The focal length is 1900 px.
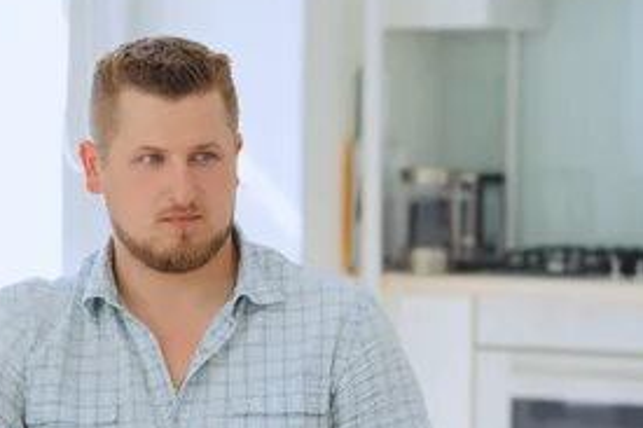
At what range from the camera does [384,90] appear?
4.64 metres

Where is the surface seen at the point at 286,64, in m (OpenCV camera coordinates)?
(-0.08, -0.34, 4.29)

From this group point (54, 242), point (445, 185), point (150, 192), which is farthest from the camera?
point (445, 185)

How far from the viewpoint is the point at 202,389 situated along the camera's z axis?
2.16m

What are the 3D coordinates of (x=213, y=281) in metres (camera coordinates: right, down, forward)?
(-0.13, 0.08, 2.21)

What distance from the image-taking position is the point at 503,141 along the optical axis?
16.7ft

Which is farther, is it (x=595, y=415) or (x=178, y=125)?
(x=595, y=415)

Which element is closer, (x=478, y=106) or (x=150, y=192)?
(x=150, y=192)

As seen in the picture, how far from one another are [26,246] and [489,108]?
1.57 meters

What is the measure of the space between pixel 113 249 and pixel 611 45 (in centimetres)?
298

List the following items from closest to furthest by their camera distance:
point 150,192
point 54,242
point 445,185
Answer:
point 150,192, point 54,242, point 445,185

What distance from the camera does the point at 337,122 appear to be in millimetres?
4497

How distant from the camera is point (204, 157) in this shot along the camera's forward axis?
216 cm

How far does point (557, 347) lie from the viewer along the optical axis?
14.5 feet

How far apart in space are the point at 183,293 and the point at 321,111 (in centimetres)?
223

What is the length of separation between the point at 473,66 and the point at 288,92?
97 cm

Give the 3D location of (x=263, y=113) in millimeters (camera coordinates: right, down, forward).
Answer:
(-133, -228, 4314)

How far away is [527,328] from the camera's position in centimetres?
443

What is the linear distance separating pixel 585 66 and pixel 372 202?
2.97 ft

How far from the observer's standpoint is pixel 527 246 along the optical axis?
5.07 meters

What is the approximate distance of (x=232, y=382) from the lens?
85.2 inches

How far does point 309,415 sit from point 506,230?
2.89 meters
